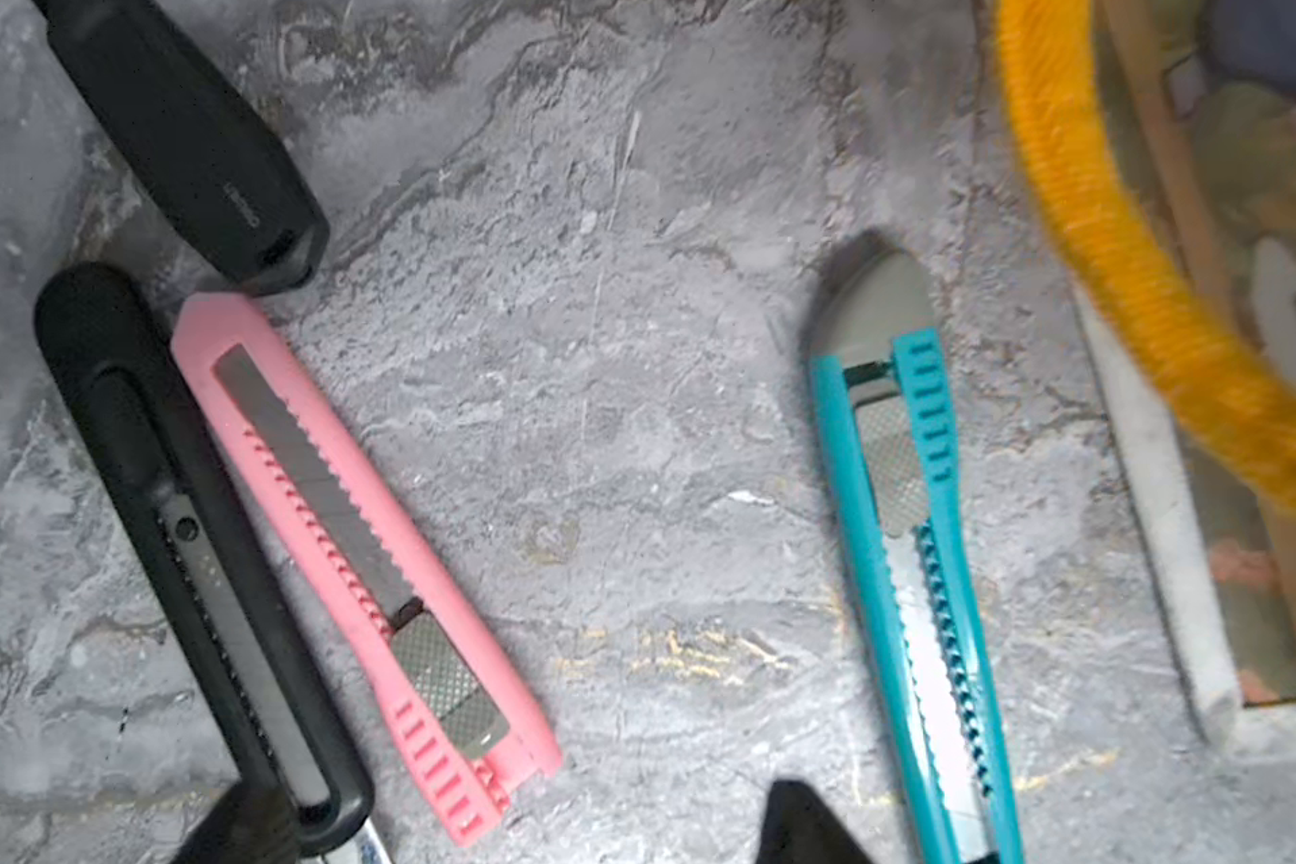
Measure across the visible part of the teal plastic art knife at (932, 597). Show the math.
True size: about 2.8 cm
Endpoints: (861, 609), (972, 591)
Apparent size = sqrt((972 - 861)^2 + (609 - 591)^2) = 112 px
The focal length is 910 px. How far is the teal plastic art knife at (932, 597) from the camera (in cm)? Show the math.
Depth = focal length * true size / apparent size = 910 * 2.8 / 112 = 22.8 cm
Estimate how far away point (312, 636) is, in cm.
23.3
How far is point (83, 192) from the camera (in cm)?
23.8
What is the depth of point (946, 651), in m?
0.223
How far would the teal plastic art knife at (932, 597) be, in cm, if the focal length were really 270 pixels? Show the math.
Depth = focal length * true size / apparent size = 270 * 2.8 / 112 = 6.8 cm
